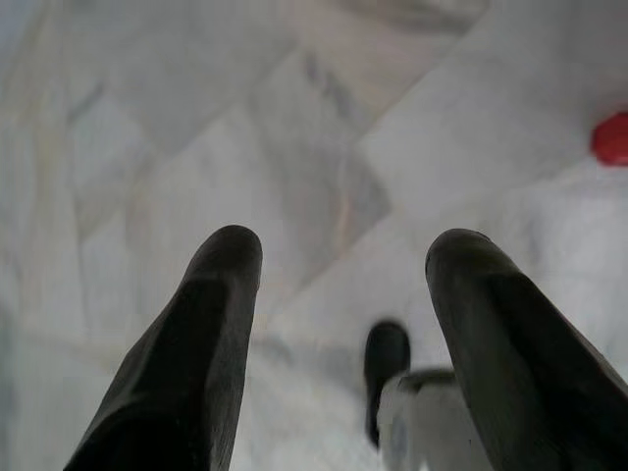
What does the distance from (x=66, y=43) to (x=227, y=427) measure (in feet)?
3.294

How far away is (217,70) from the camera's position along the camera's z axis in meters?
0.772

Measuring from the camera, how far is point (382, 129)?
0.668 metres

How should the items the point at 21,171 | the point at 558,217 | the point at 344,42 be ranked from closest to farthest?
the point at 558,217 → the point at 344,42 → the point at 21,171

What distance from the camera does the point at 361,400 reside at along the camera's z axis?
2.032 feet

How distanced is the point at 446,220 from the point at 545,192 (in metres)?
0.166

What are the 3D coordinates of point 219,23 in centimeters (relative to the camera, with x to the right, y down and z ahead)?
(-19.2, -41.6, 79.8)

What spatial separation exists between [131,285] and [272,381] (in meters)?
0.294

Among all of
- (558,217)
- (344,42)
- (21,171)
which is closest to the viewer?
(558,217)

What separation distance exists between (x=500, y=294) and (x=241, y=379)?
6.0cm

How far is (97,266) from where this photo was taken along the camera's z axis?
2.336ft

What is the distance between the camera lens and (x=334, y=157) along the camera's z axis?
66.6 centimetres

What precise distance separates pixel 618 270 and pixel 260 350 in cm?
57.9

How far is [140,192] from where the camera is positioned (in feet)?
2.411

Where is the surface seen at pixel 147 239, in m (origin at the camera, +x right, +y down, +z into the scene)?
(-0.294, 0.017, 0.697)

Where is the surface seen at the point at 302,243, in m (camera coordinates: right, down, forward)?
(-0.020, 0.022, 0.653)

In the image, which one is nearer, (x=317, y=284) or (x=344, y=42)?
(x=317, y=284)

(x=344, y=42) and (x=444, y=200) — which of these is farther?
(x=344, y=42)

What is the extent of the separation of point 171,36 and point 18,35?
326 mm

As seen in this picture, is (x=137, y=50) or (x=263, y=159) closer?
(x=263, y=159)

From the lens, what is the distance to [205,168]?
0.709m

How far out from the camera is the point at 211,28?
31.51 inches

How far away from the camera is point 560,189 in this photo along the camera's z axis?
25.13 inches
